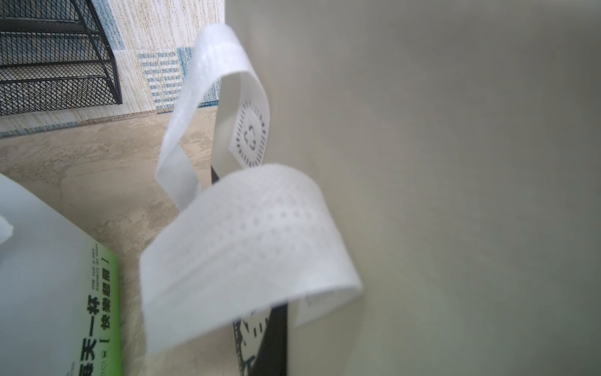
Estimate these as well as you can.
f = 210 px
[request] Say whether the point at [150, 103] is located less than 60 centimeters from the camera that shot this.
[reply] Yes
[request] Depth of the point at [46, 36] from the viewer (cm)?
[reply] Approx. 31.7 centimeters
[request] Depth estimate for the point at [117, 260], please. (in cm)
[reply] Approx. 23.2 centimeters
